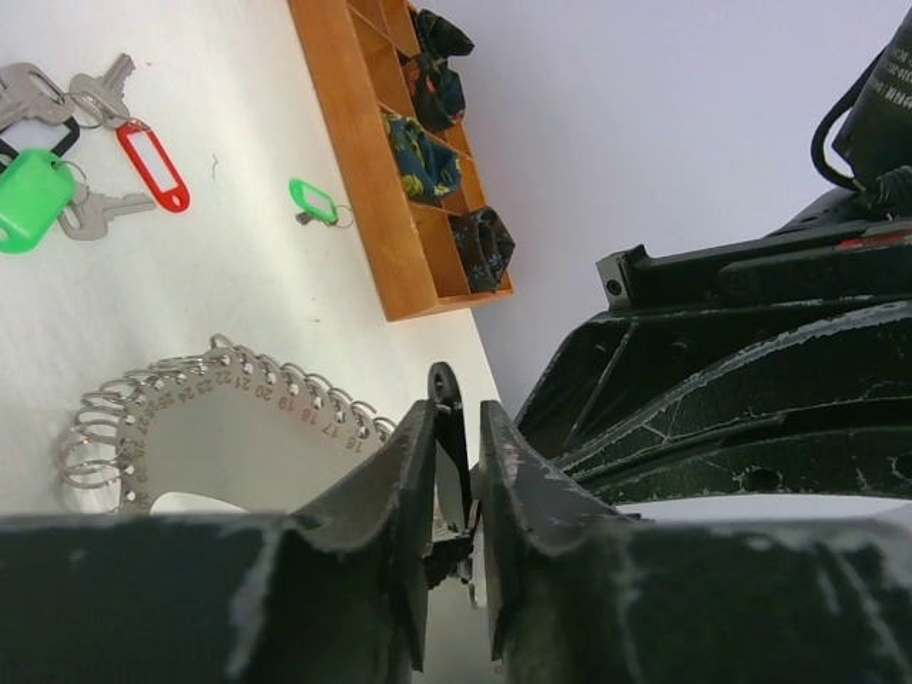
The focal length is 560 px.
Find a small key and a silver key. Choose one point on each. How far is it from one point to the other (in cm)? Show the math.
Small key: pixel (103, 91), depth ~ 25.9 cm
Silver key: pixel (46, 103), depth ~ 22.9 cm
Difference across the image ~ 1.9 cm
Depth difference = 25.9 - 22.9 = 3.0 cm
Distance = sqrt(difference across the image**2 + depth difference**2) = sqrt(1.9**2 + 3.0**2) = 3.6 cm
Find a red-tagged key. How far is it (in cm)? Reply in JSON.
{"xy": [137, 138], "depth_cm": 27.1}
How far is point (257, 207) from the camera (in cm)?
34.6
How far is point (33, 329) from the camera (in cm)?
20.3
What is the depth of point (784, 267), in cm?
14.2
